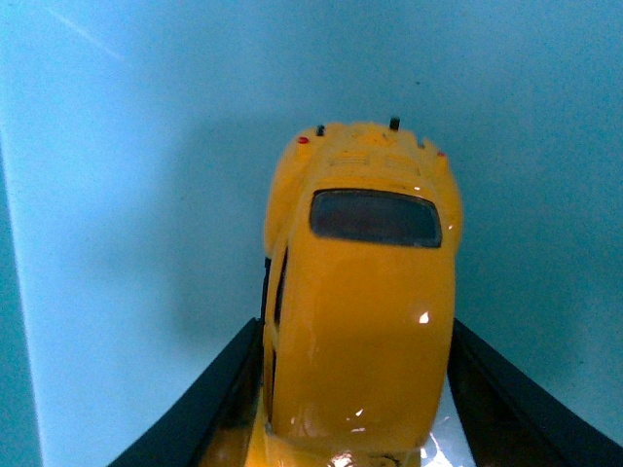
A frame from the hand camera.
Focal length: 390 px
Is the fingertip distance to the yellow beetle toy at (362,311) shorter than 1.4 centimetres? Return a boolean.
false

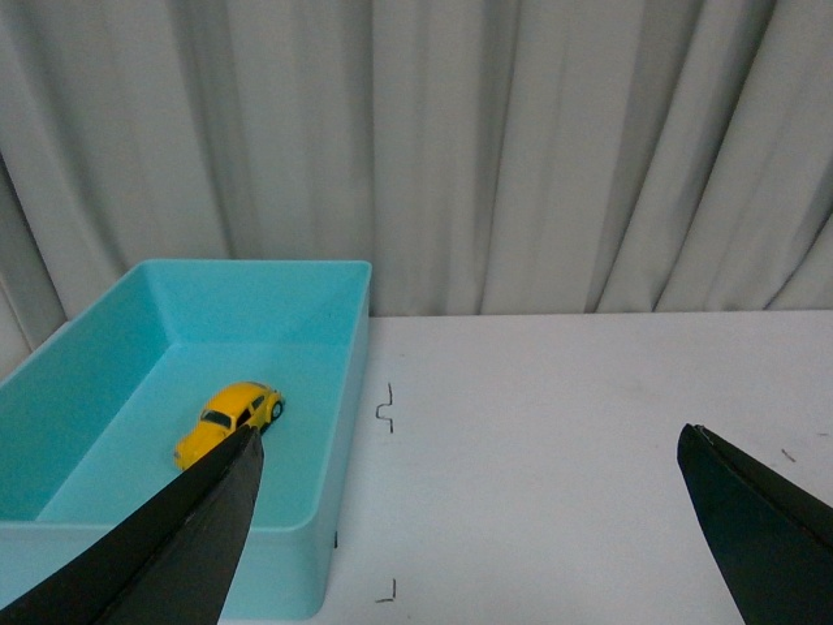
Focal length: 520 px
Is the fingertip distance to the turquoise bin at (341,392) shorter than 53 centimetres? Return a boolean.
true

